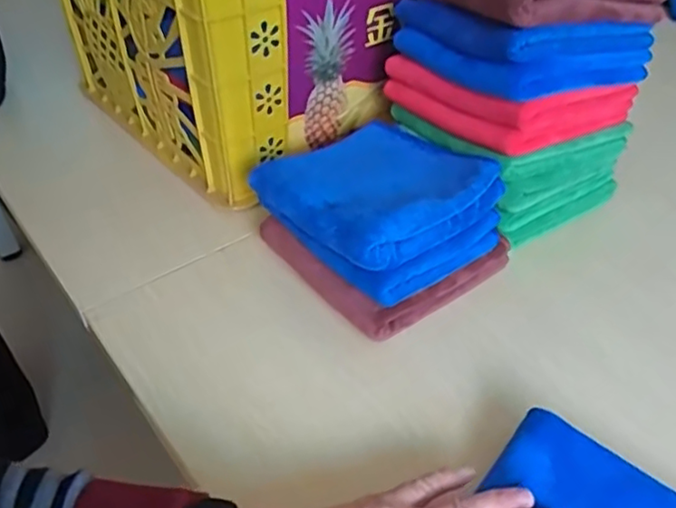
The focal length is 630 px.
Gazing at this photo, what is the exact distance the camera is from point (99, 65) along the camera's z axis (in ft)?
2.697

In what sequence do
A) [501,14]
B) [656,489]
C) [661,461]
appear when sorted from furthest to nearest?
[501,14]
[661,461]
[656,489]

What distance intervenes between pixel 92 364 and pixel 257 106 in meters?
1.585

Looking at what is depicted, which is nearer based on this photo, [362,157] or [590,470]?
[590,470]

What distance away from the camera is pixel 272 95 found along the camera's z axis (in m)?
0.620

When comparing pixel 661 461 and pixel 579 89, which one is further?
pixel 579 89

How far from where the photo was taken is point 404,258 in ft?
1.660

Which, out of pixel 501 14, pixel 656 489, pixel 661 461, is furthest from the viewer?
pixel 501 14

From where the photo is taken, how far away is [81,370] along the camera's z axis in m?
1.937

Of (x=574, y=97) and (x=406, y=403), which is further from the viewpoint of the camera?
(x=574, y=97)

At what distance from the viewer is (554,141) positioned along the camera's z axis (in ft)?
1.858

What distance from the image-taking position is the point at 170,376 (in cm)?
53.7

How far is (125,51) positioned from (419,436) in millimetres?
540

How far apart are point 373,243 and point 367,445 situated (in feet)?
0.497

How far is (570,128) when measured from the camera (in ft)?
1.886

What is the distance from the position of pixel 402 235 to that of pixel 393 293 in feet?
0.155

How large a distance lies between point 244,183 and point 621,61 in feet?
1.235

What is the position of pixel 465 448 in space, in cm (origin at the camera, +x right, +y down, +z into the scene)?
(9.3, 14.2, 45.9)

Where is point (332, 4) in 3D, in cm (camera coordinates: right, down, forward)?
(-0.6, -24.1, 61.0)

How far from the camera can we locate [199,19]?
541 mm

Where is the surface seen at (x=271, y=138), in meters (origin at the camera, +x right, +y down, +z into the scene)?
(-0.069, -0.120, 0.652)

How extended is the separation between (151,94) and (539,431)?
538 mm

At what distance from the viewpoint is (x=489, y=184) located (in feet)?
1.778
